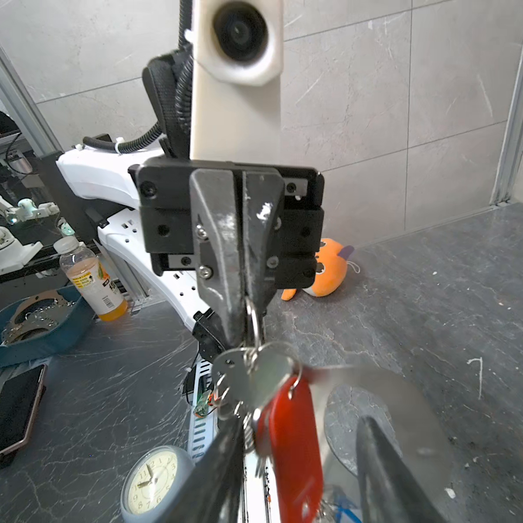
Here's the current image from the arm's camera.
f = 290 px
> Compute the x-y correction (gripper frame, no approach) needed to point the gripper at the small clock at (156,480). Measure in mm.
left: 177, down: 308
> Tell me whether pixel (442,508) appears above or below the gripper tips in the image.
below
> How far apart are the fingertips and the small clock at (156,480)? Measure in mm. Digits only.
387
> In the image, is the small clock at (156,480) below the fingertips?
yes
